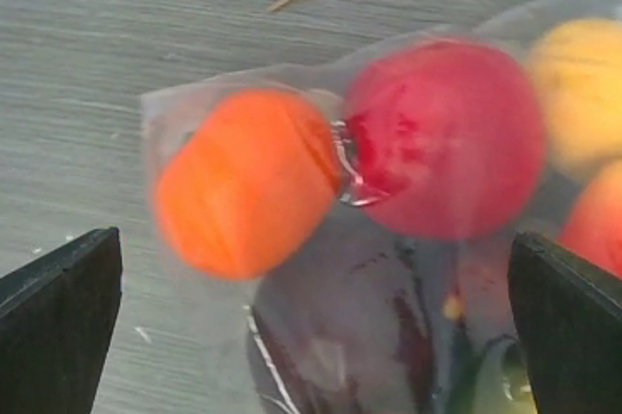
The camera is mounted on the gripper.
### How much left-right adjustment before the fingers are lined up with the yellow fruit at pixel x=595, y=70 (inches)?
Lining my fingers up with the yellow fruit at pixel x=595, y=70 takes a sideways move of 4.0 in to the right.

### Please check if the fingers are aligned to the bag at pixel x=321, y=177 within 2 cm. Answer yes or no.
No

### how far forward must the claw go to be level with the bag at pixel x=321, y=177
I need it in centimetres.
Along where the gripper points, the separation between its tips and the bag at pixel x=321, y=177 is 6.7 cm.

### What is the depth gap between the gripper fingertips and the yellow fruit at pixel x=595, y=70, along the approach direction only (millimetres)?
The yellow fruit at pixel x=595, y=70 lies ahead of the gripper tips, along the gripper axis, by 97 mm.

